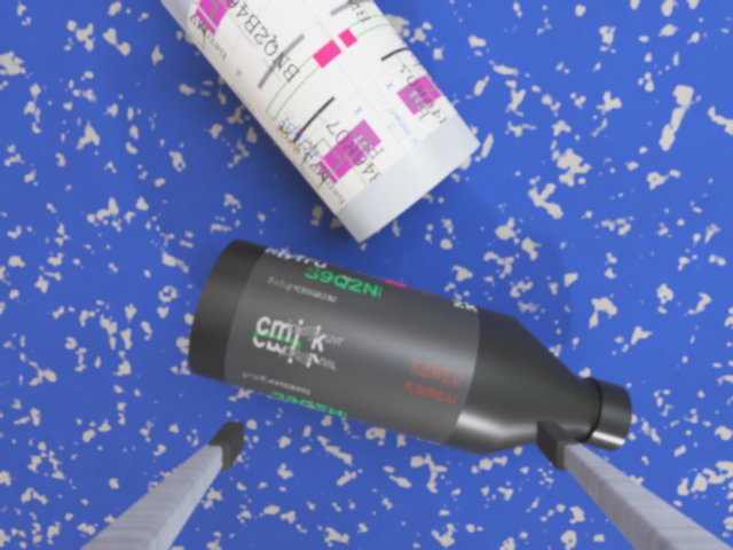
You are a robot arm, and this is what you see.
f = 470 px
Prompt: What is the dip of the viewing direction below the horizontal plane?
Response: 78 degrees

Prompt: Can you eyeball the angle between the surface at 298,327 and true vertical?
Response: 69 degrees

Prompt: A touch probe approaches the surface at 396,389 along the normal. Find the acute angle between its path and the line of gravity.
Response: 2 degrees

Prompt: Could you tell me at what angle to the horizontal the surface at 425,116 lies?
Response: 36 degrees

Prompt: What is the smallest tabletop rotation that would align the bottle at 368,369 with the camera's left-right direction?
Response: 16 degrees

